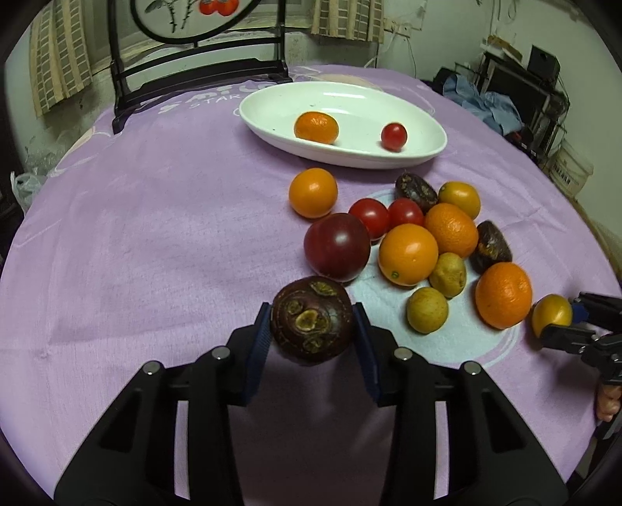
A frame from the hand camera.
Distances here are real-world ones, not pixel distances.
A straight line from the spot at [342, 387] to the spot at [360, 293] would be 5.8 centimetres long.
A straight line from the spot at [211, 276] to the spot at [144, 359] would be 6.9 centimetres long.
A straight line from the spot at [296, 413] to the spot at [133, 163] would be 29.5 centimetres long.
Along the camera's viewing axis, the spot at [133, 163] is 21.3 centimetres out.
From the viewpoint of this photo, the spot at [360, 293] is 14.2 centimetres away.
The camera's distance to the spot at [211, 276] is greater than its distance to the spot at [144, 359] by 3.8 centimetres.
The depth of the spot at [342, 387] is 10.6 centimetres.
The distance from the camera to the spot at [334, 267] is 12.8 centimetres.
